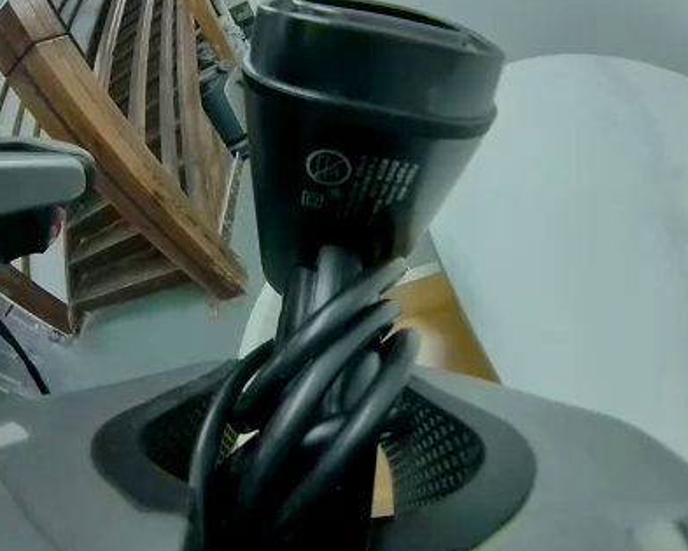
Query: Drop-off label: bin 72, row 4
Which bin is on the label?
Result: The label says bin 72.
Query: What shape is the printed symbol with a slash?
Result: A circle
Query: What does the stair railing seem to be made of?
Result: It seems to be made of wood.
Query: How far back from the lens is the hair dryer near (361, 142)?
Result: 65 millimetres
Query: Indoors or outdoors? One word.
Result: Indoors
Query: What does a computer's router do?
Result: A router passes data between networks, such as a home network and the internet.
